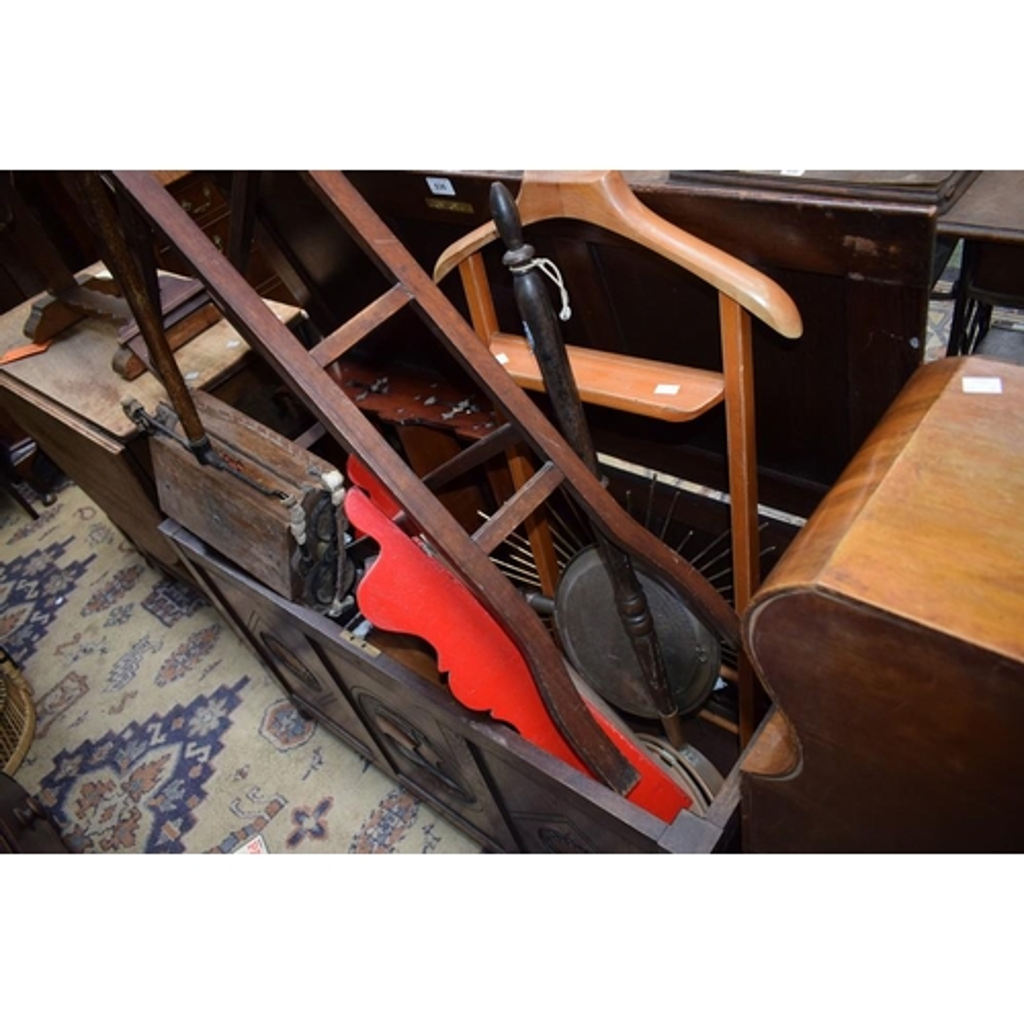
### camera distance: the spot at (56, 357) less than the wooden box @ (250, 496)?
no

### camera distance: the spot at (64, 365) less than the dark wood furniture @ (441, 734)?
no

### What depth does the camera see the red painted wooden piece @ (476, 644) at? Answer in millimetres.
Around 1478 millimetres.

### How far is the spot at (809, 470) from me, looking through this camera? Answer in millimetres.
The spot at (809, 470) sits about 1616 millimetres away.

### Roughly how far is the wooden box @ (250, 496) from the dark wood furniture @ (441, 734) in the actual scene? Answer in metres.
Close to 0.407 metres.

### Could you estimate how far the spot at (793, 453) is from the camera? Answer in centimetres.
That's 161.2 centimetres.

